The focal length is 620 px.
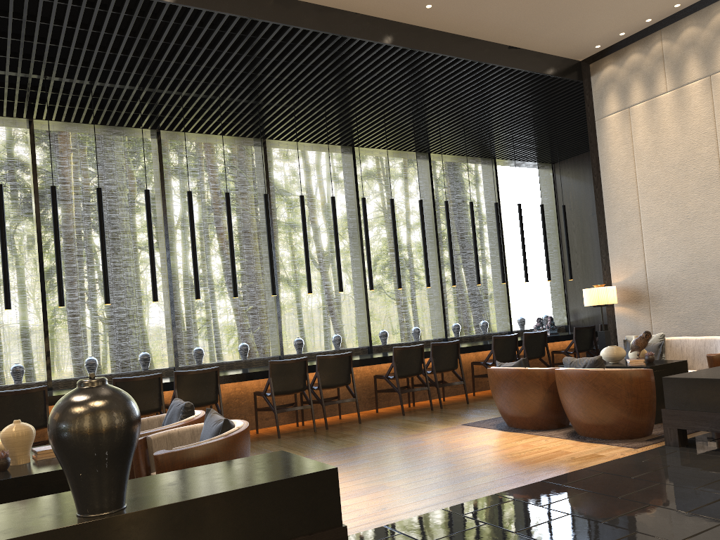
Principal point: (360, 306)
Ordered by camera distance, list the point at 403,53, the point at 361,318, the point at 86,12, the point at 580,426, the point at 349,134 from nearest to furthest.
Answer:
the point at 580,426, the point at 86,12, the point at 403,53, the point at 349,134, the point at 361,318

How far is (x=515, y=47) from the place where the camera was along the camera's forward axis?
724cm

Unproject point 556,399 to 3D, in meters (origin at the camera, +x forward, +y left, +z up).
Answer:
(5.67, -1.79, -0.85)

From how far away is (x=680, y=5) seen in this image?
6.57 meters

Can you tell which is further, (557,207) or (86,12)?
(557,207)

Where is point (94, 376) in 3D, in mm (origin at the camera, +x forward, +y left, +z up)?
(2246, 958, -251)

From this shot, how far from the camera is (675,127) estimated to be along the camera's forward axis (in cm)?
683

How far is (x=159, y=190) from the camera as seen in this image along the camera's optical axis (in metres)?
8.26

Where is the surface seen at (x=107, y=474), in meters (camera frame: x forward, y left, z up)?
(2.15, 0.87, -0.58)

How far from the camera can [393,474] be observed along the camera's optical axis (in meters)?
4.57

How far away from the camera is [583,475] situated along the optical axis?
13.3 ft

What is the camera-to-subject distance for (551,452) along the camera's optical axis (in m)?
4.82

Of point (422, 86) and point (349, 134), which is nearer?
point (422, 86)

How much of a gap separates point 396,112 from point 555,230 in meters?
5.03

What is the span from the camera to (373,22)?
6.23 metres

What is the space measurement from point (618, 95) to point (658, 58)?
584mm

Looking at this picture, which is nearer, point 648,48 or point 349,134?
point 648,48

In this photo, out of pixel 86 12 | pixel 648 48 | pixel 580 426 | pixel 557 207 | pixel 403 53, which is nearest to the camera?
pixel 580 426

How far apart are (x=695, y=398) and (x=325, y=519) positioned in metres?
3.20

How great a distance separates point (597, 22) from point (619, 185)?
1.85m

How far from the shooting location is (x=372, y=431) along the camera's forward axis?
21.4 feet

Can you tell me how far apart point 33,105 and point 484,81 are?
5455 mm

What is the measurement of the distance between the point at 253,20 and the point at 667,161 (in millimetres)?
4697
